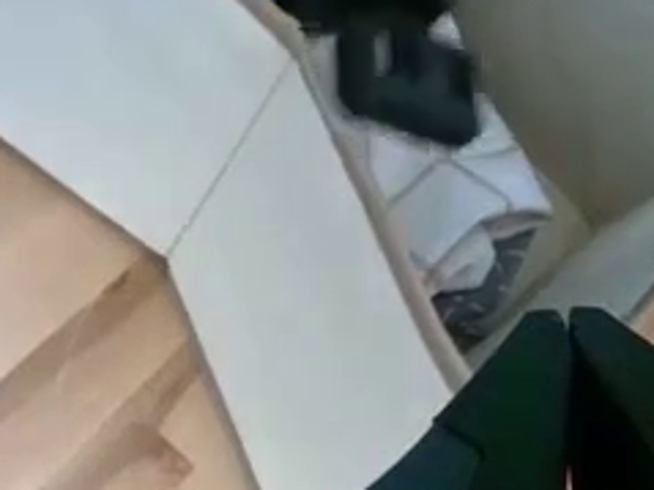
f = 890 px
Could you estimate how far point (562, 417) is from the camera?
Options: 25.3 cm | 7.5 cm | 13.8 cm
7.5 cm

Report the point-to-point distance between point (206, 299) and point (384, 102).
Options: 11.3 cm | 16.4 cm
16.4 cm

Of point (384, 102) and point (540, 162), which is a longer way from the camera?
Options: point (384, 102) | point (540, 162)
point (540, 162)

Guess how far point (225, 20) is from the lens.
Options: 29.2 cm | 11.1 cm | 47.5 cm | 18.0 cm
29.2 cm

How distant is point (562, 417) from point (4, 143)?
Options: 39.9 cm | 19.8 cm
39.9 cm

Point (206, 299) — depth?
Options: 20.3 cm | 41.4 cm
41.4 cm

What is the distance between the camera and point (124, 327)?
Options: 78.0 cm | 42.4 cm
42.4 cm

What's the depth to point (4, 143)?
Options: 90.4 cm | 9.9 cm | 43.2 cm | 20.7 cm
43.2 cm

